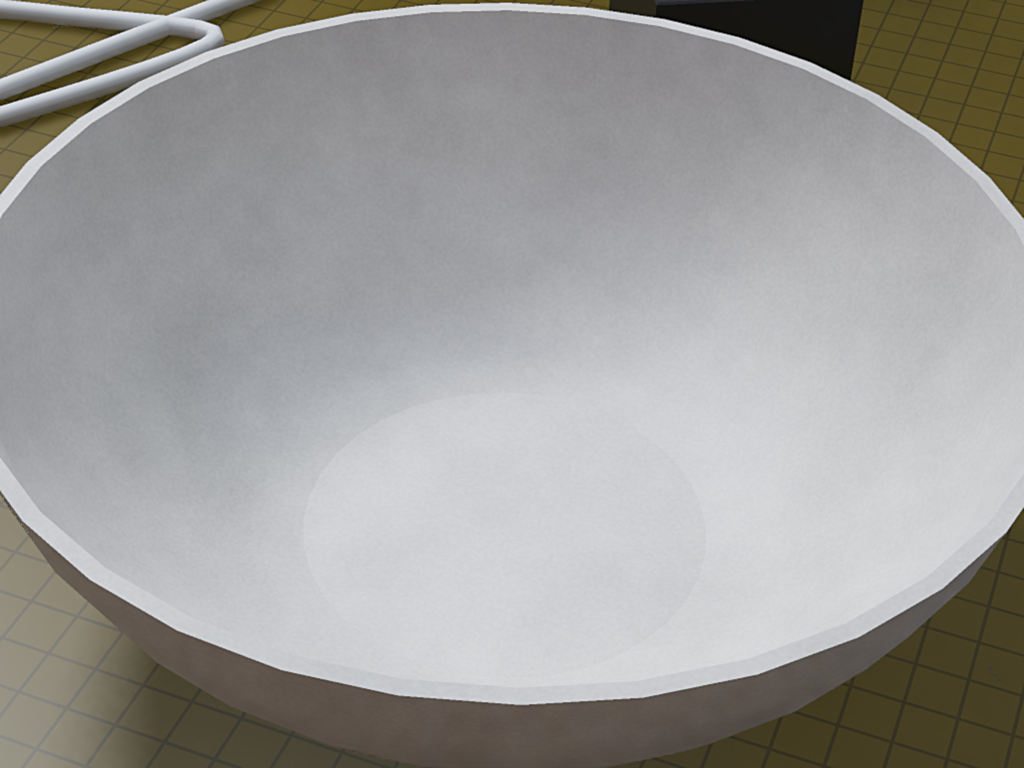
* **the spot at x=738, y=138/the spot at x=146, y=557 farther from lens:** The spot at x=738, y=138
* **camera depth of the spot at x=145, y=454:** 36 centimeters
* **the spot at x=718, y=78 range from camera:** 40 centimeters
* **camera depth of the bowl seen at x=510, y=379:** 40 centimeters
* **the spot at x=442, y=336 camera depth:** 41 centimeters
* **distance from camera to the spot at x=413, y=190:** 41 centimeters
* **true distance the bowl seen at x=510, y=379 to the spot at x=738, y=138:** 7 centimeters
